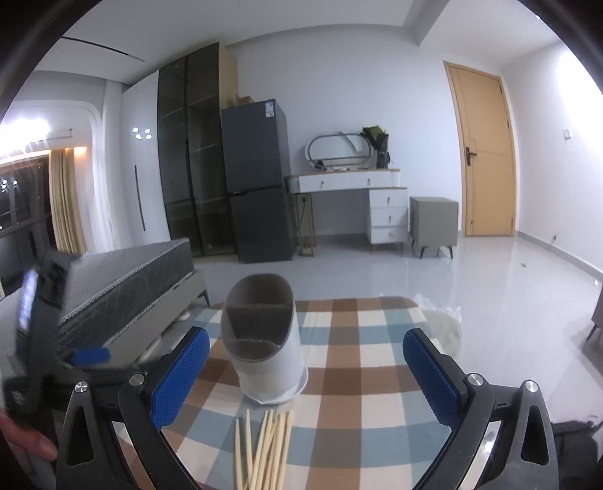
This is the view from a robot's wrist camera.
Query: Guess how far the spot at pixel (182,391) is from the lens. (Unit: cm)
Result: 7.8 cm
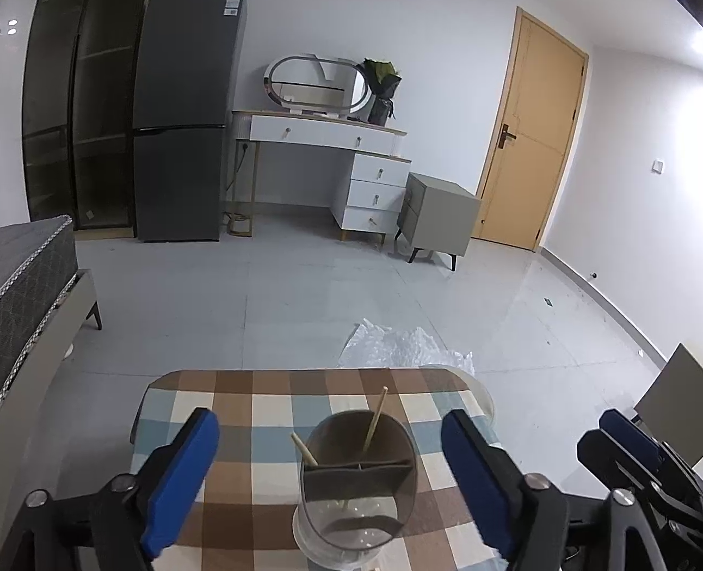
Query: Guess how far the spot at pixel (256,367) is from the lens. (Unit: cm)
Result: 100.6 cm
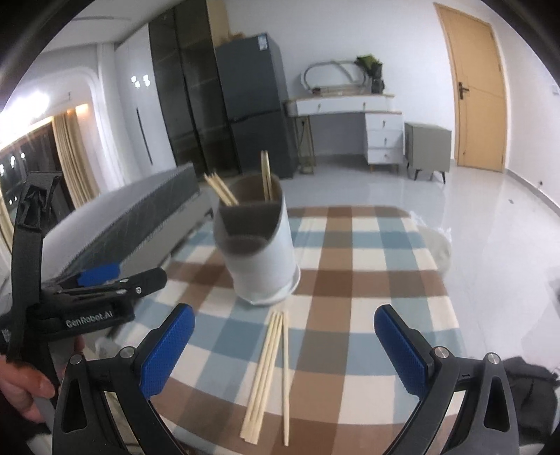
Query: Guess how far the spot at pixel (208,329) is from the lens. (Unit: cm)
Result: 30.5 cm
